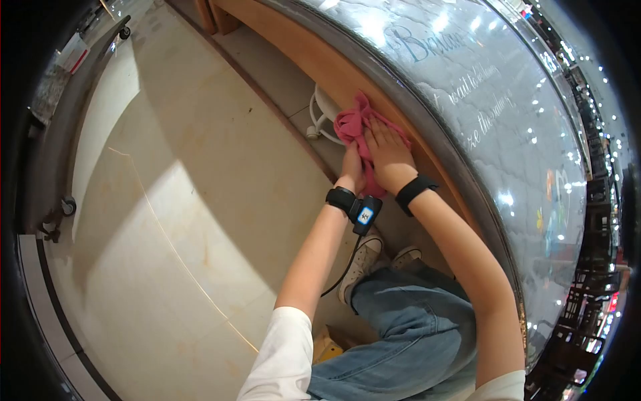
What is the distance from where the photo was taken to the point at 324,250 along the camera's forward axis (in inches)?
12.32

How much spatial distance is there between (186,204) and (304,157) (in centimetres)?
44.6

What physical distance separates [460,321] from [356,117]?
0.374 meters

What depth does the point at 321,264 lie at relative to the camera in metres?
0.305

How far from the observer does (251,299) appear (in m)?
0.627

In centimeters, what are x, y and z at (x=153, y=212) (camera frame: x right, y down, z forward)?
(-64.2, -1.1, 56.6)

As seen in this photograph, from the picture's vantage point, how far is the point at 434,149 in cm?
30.4

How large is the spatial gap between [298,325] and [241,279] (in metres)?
0.452

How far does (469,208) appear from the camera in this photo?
0.310 m

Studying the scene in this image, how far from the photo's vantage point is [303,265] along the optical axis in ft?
0.970

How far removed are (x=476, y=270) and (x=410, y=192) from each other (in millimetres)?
147

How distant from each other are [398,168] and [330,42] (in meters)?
0.284

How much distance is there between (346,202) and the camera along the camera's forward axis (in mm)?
350

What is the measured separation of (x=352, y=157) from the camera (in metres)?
0.360

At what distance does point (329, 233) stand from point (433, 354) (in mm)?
253

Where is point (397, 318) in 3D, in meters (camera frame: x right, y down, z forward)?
(0.118, 0.170, 0.296)

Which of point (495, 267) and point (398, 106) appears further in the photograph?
point (398, 106)

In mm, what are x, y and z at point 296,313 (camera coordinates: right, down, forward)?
(-39, 132, 253)

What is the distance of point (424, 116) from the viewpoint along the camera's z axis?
276 mm
